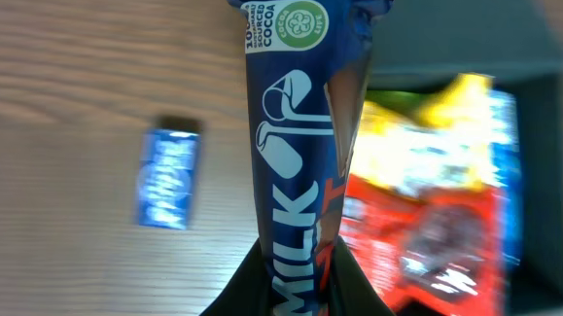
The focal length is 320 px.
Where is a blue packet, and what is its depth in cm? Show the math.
Pixel: (170, 146)
Endpoints: (160, 227), (171, 130)
Apparent span = sqrt((171 - 160)^2 + (227 - 130)^2) = 98 px
Actual span: about 7.6 cm
Distance = focal length * actual span / apparent span = 320 * 7.6 / 98 = 24.8 cm
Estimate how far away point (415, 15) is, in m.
0.233
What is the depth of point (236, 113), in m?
0.273
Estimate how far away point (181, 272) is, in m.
0.268
